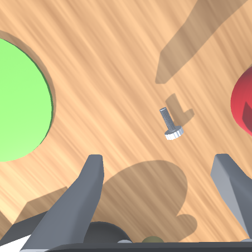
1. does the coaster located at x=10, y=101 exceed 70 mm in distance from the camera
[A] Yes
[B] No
[A] Yes
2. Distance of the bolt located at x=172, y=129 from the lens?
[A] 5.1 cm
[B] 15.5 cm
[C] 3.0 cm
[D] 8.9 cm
[B] 15.5 cm
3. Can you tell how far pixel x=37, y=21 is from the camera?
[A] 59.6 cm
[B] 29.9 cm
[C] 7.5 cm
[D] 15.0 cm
[D] 15.0 cm
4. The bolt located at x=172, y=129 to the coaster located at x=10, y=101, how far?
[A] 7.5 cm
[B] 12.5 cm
[B] 12.5 cm
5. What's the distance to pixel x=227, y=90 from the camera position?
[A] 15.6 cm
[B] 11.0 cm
[A] 15.6 cm
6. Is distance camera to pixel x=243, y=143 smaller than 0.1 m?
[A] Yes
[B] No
[B] No
